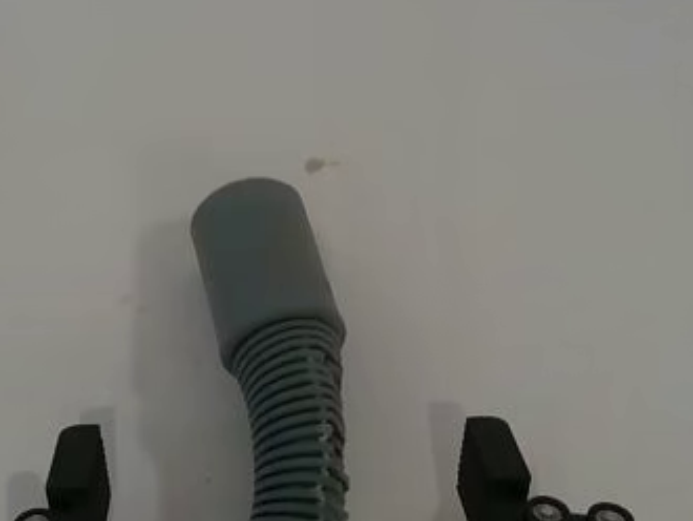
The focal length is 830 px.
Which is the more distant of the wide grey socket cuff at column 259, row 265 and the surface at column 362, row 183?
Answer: the surface at column 362, row 183
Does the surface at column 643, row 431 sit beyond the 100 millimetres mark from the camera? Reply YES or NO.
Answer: YES
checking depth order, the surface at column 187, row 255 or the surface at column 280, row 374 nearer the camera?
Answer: the surface at column 280, row 374
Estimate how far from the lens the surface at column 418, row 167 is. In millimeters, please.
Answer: approximately 204 millimetres
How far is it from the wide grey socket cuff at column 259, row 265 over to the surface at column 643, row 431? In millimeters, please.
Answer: approximately 85 millimetres
